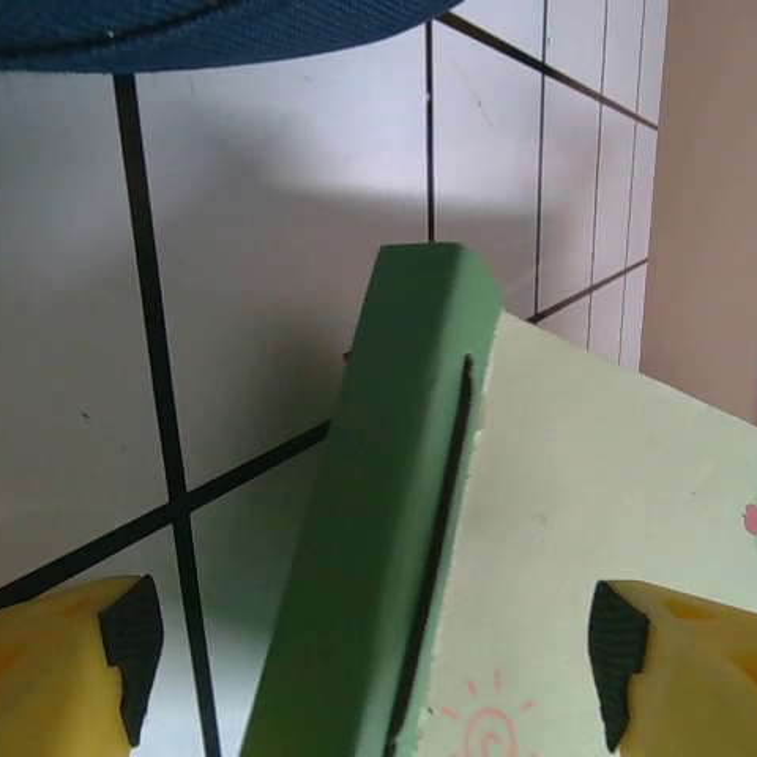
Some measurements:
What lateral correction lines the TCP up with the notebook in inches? 0.9 inches right
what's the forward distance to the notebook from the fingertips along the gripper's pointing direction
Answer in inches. about 0.9 inches
